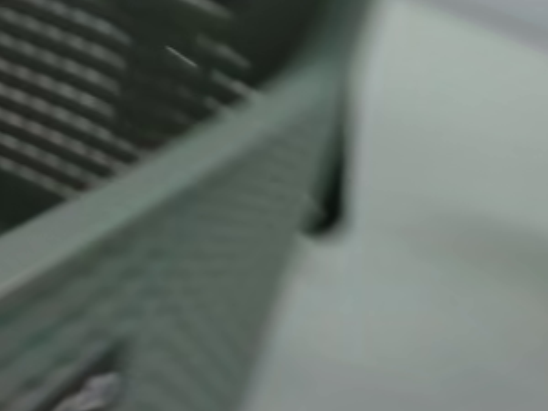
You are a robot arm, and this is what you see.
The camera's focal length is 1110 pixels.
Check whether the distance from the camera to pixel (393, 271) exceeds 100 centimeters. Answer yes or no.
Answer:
No.
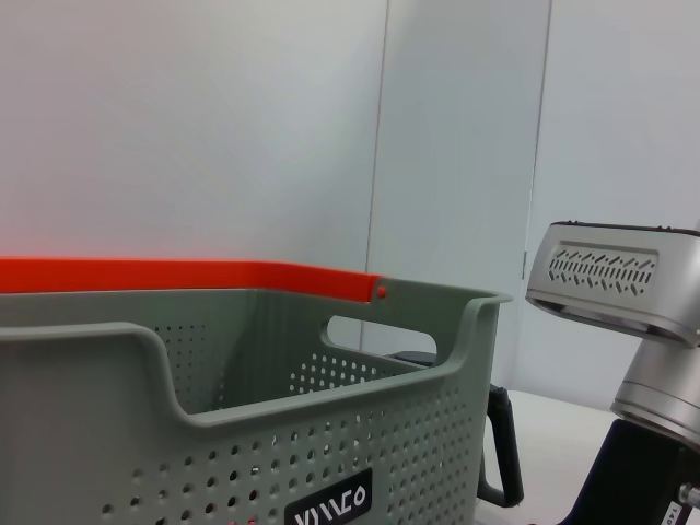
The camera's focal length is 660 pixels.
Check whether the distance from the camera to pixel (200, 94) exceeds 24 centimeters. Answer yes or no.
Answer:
Yes.
